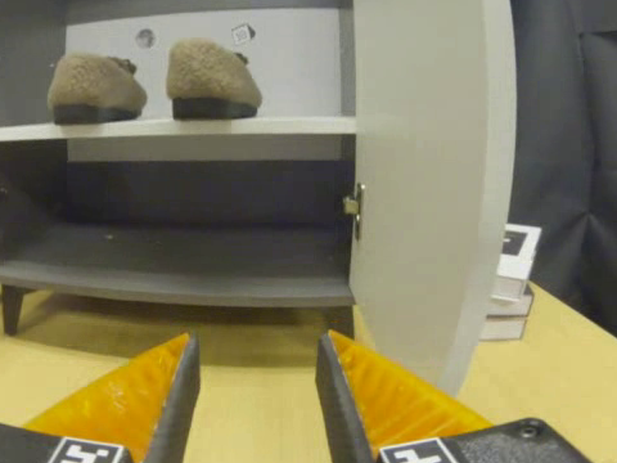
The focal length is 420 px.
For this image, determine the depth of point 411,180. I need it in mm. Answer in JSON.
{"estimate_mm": 250}
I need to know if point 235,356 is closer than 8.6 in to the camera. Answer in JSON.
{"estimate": false}
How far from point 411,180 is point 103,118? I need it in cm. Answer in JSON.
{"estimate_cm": 32.6}
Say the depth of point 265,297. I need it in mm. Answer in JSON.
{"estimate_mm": 429}
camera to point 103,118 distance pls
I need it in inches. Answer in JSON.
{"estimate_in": 15.0}
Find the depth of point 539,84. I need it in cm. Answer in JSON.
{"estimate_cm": 90.2}
